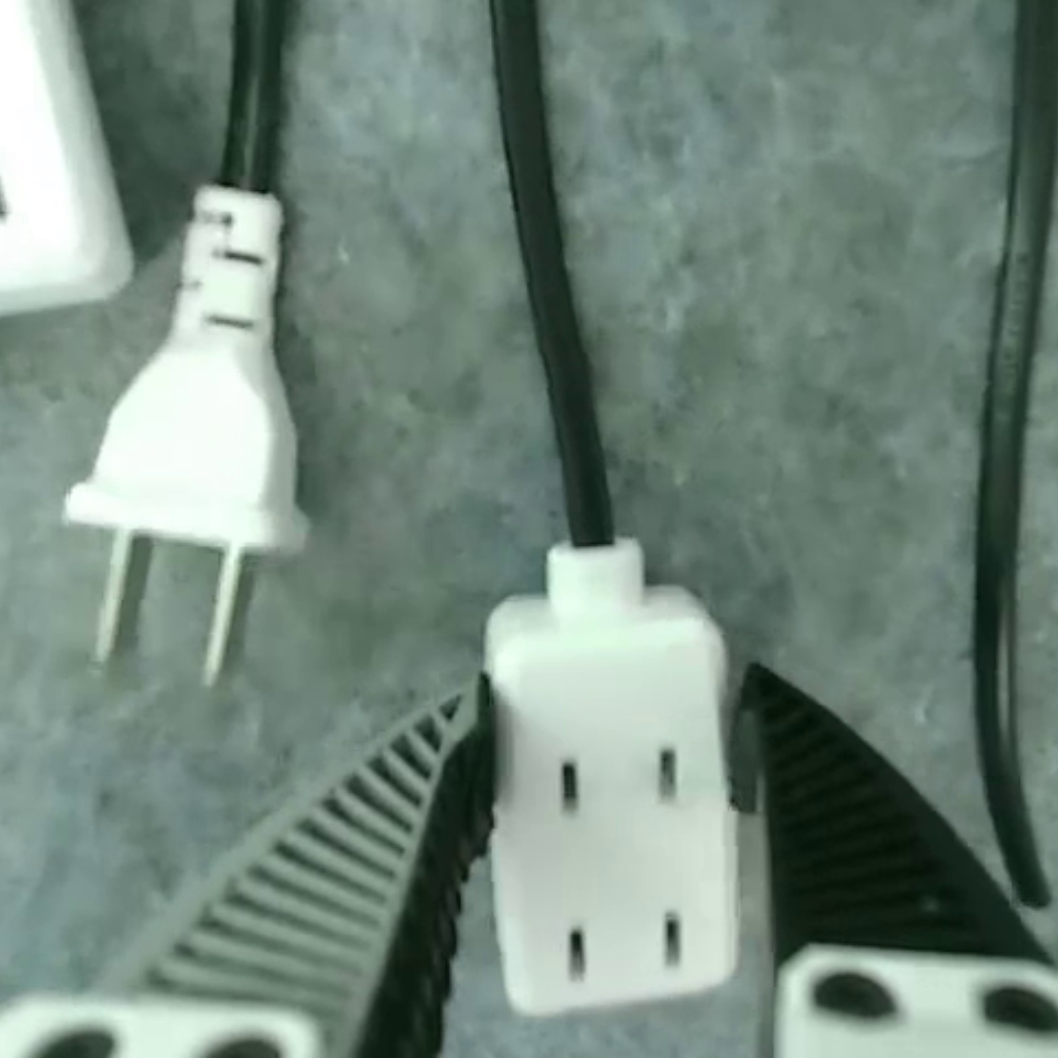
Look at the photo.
Prompt: From this photo, how wide is the white outlet socket? Give it in metres.
Response: 0.027 meters

Prompt: At what distance from the camera does the loose plug appear? Give it in metres.
Response: 0.107 meters

Prompt: At what distance from the camera does the white outlet socket appear? Give it in metres.
Response: 0.116 meters

